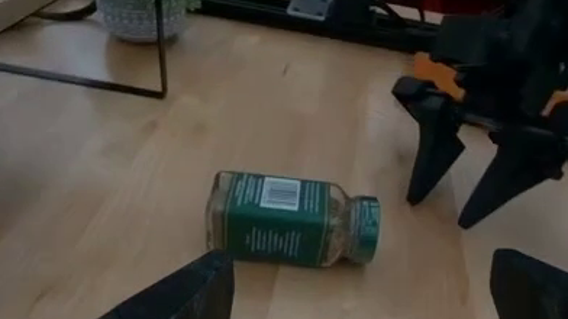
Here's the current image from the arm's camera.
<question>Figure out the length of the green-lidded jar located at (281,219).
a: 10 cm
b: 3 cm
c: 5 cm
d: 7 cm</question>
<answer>a</answer>
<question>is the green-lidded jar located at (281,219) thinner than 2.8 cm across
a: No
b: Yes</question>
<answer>a</answer>
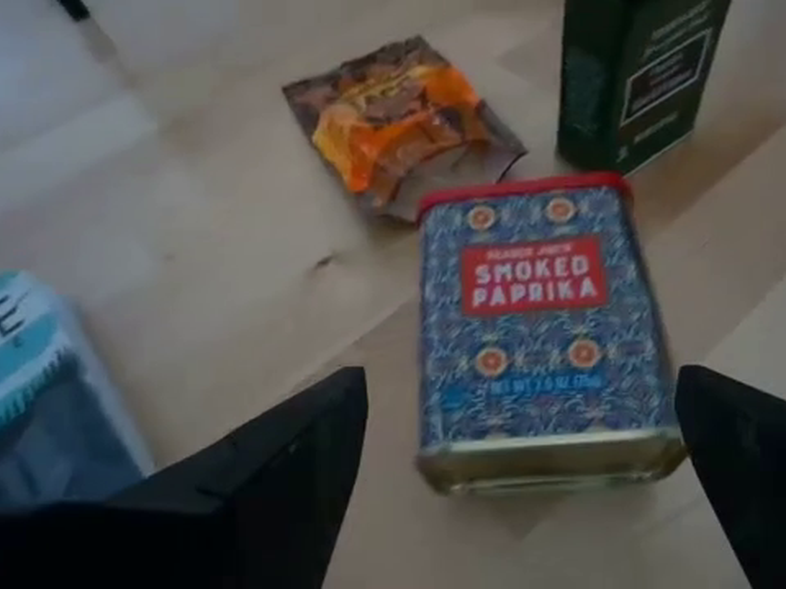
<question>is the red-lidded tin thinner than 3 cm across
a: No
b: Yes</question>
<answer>a</answer>
